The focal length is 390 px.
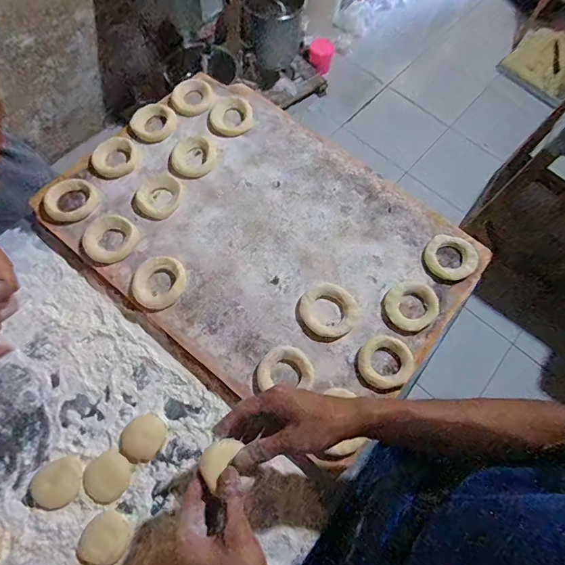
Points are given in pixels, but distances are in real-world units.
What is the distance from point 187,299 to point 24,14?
1.404 meters

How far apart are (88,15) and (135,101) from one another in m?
0.325

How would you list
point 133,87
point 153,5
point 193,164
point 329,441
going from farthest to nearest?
point 133,87 > point 153,5 > point 193,164 > point 329,441

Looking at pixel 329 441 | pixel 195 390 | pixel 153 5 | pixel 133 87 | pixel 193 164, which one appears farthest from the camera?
pixel 133 87

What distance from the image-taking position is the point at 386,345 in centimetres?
54.9

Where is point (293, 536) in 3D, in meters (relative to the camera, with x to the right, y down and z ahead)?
(0.014, 0.315, 0.486)

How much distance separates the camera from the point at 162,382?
1.778 ft

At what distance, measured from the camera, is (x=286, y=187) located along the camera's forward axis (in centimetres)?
64.8

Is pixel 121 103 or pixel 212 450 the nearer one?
pixel 212 450

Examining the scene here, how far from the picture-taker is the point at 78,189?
2.028 ft

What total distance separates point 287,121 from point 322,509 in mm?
612

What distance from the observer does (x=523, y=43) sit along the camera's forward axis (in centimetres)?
216.2

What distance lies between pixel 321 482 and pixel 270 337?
7.84 inches

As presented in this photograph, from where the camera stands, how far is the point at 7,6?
1.312 metres

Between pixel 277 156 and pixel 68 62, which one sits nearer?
pixel 277 156

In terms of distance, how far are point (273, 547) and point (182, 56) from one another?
1639mm

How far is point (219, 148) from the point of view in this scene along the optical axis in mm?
668

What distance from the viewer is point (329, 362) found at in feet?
1.788

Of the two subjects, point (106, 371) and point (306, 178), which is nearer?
point (106, 371)

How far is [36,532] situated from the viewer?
18.07 inches

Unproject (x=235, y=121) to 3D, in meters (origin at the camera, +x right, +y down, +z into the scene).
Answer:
(-0.083, -0.283, 0.690)

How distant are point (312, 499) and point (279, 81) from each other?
1.815 m

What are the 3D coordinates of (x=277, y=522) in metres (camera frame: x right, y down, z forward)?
(-0.007, 0.299, 0.489)
